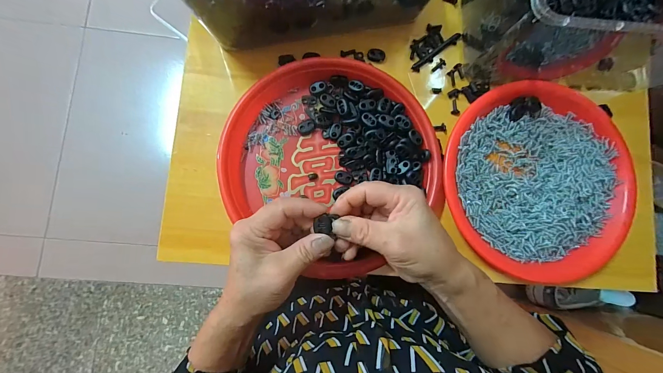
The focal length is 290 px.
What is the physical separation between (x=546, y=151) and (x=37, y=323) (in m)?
1.189

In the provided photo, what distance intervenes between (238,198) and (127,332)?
747mm

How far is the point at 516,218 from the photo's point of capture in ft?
1.113

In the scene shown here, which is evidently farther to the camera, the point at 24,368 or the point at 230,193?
the point at 24,368

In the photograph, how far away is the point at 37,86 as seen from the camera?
5.071 ft

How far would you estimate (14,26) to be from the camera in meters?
1.399

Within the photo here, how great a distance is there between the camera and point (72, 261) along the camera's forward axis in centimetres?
88.2

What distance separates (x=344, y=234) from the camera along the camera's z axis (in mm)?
246

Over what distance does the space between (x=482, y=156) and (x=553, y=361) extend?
210mm

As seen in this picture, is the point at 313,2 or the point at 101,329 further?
the point at 101,329

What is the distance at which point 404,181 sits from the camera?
0.330 metres

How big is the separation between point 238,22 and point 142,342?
2.857 feet

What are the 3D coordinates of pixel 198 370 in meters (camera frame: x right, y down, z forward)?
(-0.111, 0.154, 0.243)

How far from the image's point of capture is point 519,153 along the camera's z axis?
1.175 feet

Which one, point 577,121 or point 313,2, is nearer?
point 313,2

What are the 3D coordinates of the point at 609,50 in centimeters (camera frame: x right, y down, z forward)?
(33.4, -16.3, 35.1)

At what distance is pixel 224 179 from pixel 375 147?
0.168m

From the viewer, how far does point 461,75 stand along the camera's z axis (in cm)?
36.6

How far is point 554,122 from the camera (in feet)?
1.196

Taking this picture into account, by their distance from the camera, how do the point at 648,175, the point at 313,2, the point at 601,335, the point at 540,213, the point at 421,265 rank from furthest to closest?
the point at 601,335
the point at 648,175
the point at 540,213
the point at 313,2
the point at 421,265

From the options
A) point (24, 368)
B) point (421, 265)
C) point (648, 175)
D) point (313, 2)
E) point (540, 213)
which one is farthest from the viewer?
point (24, 368)

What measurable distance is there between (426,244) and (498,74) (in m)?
0.261

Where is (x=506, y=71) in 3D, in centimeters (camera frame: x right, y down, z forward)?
(21.4, -14.0, 35.7)
